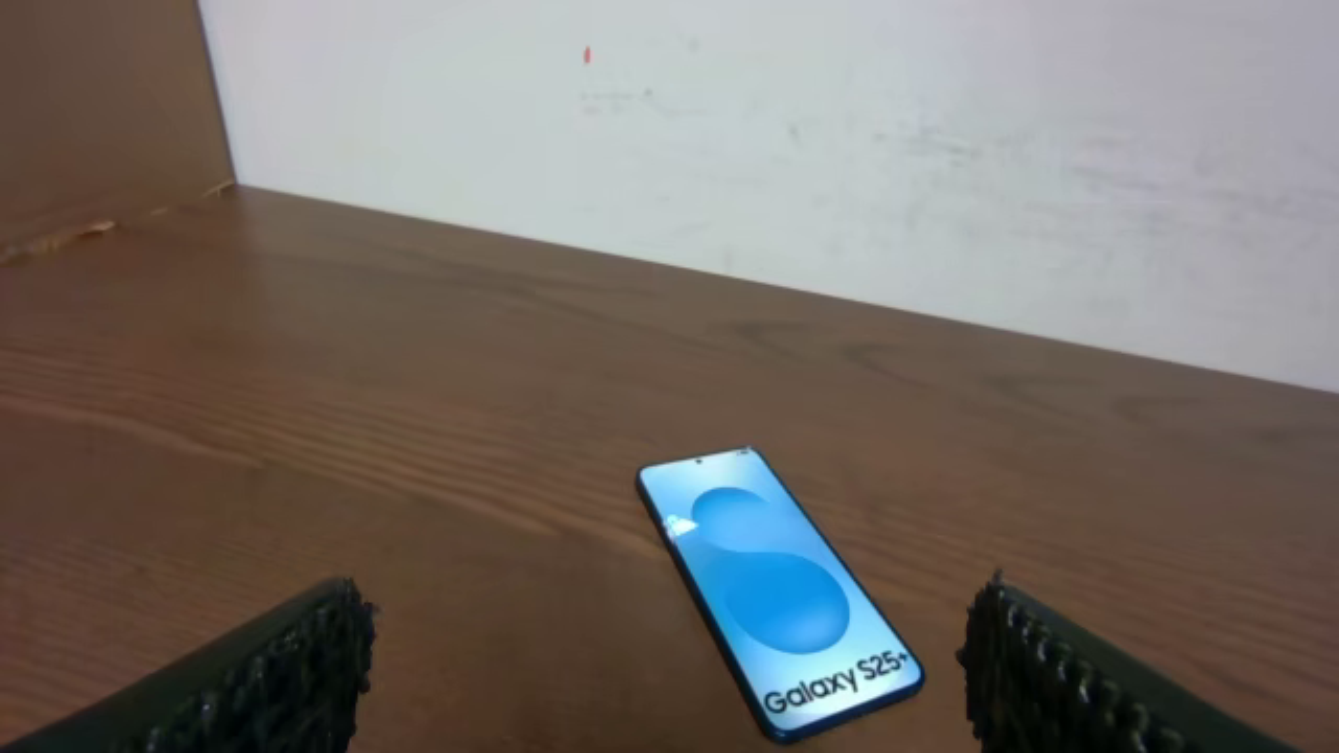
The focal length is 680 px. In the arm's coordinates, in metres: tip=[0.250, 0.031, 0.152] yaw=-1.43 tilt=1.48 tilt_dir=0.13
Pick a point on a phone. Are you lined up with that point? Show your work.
Phone: at (821, 659)
Where the gripper would land, going straight down: below the image
Offset right in the image ≈ 0.081 m
Offset up in the image ≈ 0.112 m
Image right, in the arm's axes = (cos(yaw), sin(yaw)) = (cos(-1.43), sin(-1.43)) = (0.140, -0.990)
Image up, in the arm's axes = (-sin(yaw), cos(yaw)) = (0.990, 0.140)
Move = offset right × image right + offset up × image up = 0.081 × (0.140, -0.990) + 0.112 × (0.990, 0.140) = (0.122, -0.065) m
Goal = tip + move = (0.250, 0.031) + (0.122, -0.065) = (0.372, -0.034) m
Distance to move = √(0.122² + (-0.065)²) = 0.138 m
Lined up (within 0.02 m)? 0.138 ≥ 0.02, so no
